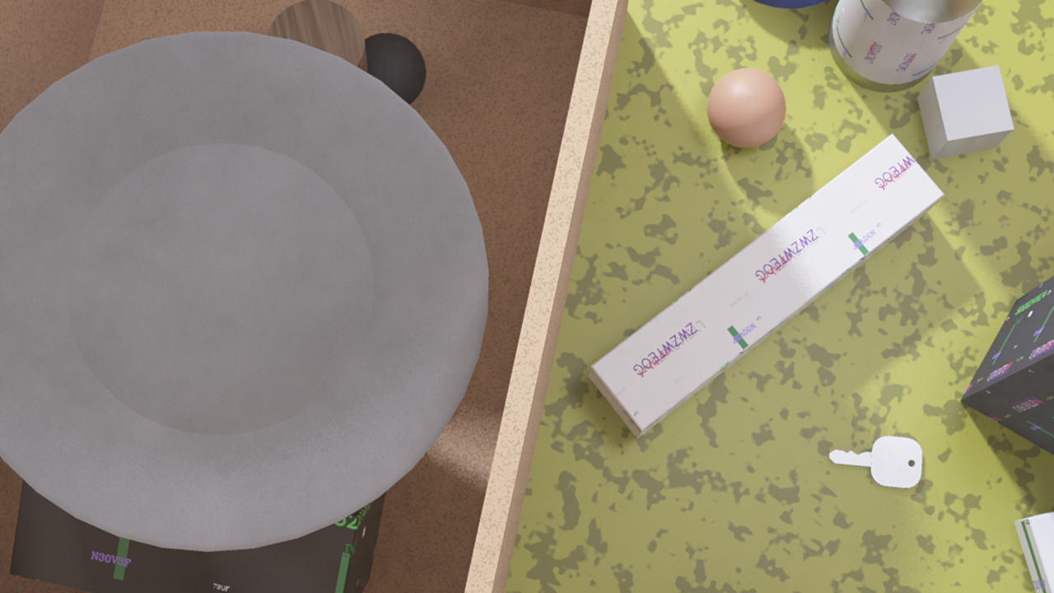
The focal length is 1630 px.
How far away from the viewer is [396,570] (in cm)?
85.7

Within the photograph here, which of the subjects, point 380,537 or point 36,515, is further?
point 380,537

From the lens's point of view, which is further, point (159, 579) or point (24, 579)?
point (24, 579)

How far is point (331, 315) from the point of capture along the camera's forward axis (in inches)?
27.76

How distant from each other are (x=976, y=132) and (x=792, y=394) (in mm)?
170

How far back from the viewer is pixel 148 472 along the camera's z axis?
27.43 inches

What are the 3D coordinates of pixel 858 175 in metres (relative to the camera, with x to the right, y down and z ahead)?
(0.175, -0.064, 0.859)

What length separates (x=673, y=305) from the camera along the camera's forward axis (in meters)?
0.847

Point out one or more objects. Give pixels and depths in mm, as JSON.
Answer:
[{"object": "block", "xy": [965, 112], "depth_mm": 869}, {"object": "key", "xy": [887, 461], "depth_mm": 866}]

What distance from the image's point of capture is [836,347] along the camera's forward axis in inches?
34.69

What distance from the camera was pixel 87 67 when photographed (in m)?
0.639

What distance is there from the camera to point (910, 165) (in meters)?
0.860

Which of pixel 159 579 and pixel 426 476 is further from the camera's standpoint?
pixel 426 476

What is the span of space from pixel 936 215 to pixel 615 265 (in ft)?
0.588

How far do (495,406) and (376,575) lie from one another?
10.9 centimetres

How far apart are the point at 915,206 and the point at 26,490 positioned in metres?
0.469

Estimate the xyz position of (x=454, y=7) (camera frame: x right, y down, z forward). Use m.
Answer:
(-0.041, -0.163, 0.917)

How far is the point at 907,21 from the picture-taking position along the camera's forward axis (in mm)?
805
